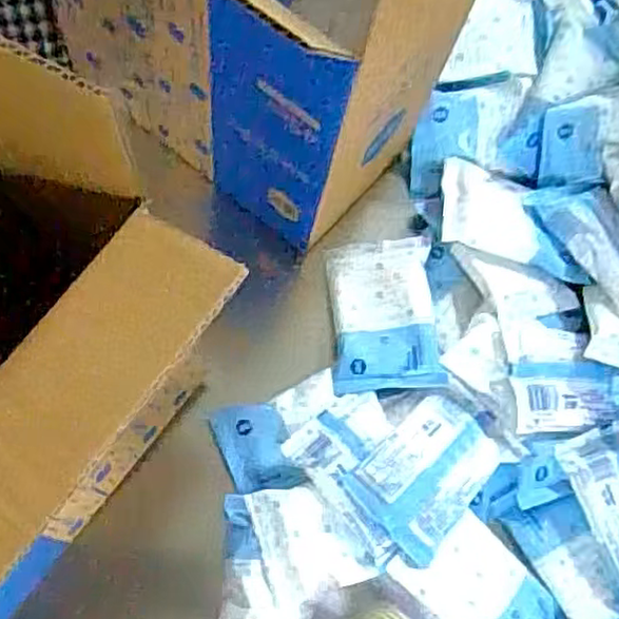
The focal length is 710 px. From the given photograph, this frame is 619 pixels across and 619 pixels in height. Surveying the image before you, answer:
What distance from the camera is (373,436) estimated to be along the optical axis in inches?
21.50

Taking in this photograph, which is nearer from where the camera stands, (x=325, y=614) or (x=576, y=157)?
(x=325, y=614)

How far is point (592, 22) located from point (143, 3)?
1.224ft

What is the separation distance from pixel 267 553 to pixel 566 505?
23.3cm

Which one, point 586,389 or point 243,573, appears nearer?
point 243,573

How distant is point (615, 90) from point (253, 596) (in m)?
0.502

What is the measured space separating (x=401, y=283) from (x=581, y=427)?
0.178 meters

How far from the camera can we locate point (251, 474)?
545mm

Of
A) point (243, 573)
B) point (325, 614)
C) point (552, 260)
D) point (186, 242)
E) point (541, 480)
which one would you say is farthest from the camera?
point (552, 260)

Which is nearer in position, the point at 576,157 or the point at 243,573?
the point at 243,573

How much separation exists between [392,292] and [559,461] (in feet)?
0.597

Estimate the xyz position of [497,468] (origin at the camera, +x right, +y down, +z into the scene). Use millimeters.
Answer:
(143, 129, 568)

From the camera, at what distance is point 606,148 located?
66.1cm

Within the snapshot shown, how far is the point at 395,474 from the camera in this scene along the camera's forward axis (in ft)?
1.722

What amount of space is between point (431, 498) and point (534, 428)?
0.312 feet

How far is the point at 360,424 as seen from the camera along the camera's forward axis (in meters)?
0.552

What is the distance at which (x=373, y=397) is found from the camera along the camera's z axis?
568 millimetres

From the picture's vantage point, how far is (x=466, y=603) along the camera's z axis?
0.515m

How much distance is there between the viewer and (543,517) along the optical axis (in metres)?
0.564

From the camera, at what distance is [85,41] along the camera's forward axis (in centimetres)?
57.7

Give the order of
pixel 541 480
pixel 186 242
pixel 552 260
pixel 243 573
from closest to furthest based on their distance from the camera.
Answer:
pixel 186 242 → pixel 243 573 → pixel 541 480 → pixel 552 260

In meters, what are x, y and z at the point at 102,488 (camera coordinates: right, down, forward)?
(-0.152, 0.133, 0.487)

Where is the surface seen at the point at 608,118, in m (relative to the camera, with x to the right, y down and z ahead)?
(0.238, -0.148, 0.655)
